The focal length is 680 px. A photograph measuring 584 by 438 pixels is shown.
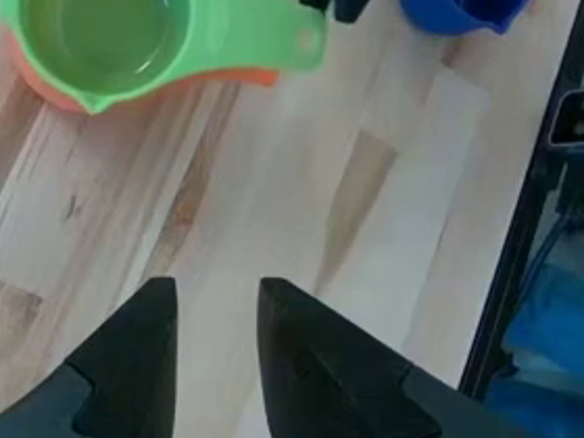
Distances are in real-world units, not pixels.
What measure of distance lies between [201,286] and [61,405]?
0.33m

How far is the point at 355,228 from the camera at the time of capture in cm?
43.7

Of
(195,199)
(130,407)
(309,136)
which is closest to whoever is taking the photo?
(130,407)

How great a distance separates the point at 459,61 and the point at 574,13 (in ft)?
0.38

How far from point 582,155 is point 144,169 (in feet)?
0.97

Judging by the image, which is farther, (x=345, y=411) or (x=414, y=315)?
(x=414, y=315)

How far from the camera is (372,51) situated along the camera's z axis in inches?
17.60

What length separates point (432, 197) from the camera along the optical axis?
467 millimetres

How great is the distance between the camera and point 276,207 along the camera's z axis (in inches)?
16.14

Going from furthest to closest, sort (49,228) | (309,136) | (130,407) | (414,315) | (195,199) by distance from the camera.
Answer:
(414,315) > (309,136) > (195,199) > (49,228) > (130,407)

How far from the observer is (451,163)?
476 mm

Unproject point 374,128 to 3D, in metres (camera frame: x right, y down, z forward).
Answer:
(0.050, -0.058, 0.446)

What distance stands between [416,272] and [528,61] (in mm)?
178

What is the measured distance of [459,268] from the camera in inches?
18.74

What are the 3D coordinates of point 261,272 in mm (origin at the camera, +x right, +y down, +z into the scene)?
(-19, 31, 404)

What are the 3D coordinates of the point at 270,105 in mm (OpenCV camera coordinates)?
(-14, -69, 410)

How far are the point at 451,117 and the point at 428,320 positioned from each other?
0.14m

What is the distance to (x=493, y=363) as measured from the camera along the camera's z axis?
1.599 ft

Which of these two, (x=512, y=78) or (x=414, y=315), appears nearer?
(x=414, y=315)

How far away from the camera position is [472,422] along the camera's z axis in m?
0.07

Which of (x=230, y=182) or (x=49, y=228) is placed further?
(x=230, y=182)

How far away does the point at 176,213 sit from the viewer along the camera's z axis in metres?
0.38

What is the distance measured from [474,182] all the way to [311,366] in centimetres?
42.3
